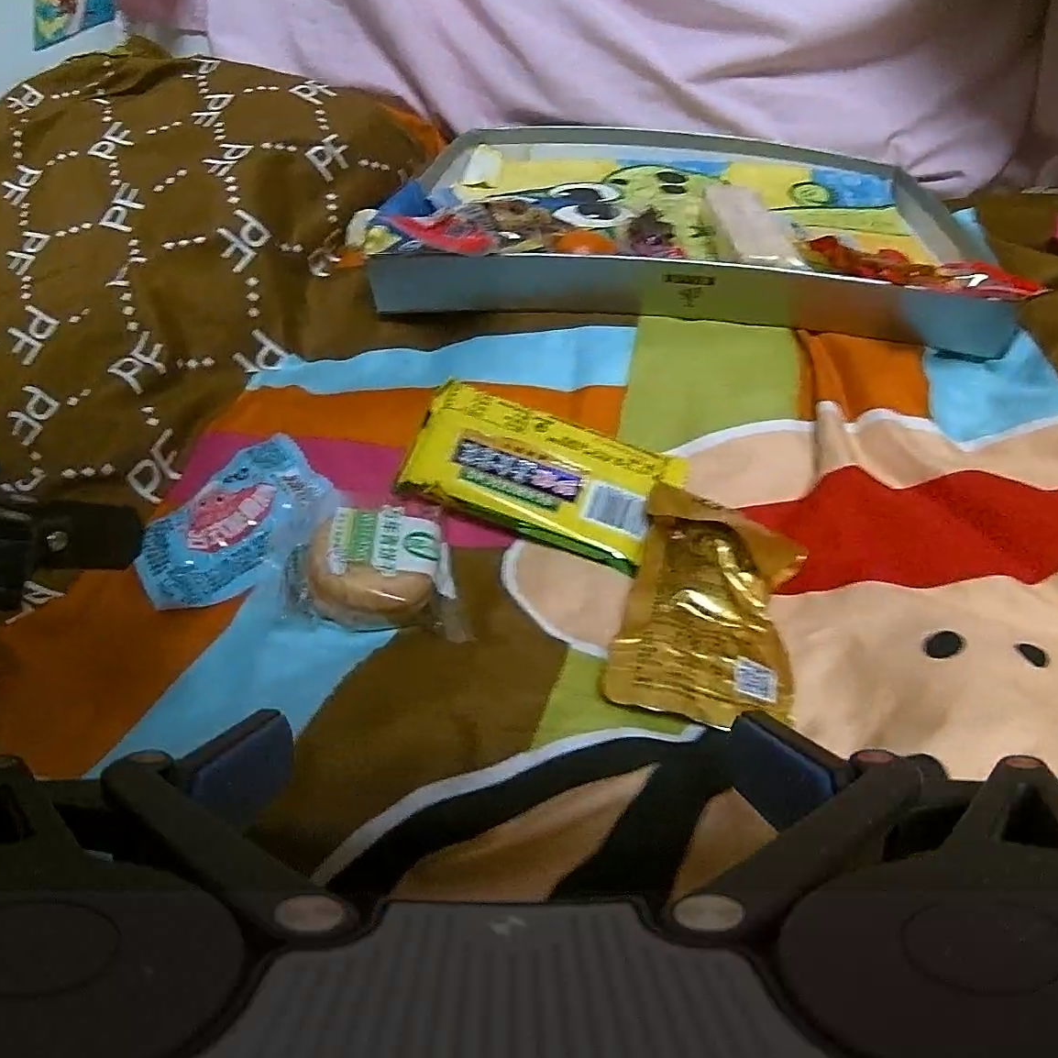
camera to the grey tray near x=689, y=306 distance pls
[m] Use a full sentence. The camera is separated from the grey tray near x=689, y=306 by 0.310 m.
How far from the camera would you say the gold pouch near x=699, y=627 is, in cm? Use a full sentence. In camera coordinates, the gold pouch near x=699, y=627 has a depth of 21.4 cm.
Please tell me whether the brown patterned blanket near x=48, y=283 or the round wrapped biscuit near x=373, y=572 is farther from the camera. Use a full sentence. Of the brown patterned blanket near x=48, y=283 and the round wrapped biscuit near x=373, y=572, the more distant from the viewpoint is the brown patterned blanket.
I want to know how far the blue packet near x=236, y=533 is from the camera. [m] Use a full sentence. The estimated depth of the blue packet near x=236, y=533 from the camera is 0.263 m.
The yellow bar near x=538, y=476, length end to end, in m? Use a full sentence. The real-world length of the yellow bar near x=538, y=476 comes to approximately 0.098 m.
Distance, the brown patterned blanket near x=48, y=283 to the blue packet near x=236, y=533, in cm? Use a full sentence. The blue packet near x=236, y=533 lies at a distance from the brown patterned blanket near x=48, y=283 of about 23.7 cm.
